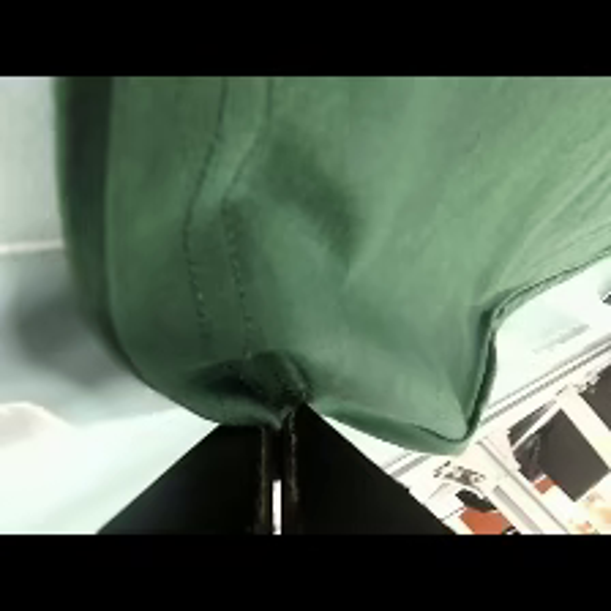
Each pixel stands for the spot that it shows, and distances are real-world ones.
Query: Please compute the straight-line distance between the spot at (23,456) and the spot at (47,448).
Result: 0.005 metres
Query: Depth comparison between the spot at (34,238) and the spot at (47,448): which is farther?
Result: the spot at (47,448)
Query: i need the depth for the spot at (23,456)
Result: 0.133 metres
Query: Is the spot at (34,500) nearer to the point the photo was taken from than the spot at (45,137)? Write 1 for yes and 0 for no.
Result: 0
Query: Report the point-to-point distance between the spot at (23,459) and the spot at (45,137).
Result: 0.075 metres
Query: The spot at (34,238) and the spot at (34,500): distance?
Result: 0.078 metres
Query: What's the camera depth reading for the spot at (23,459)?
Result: 0.134 metres
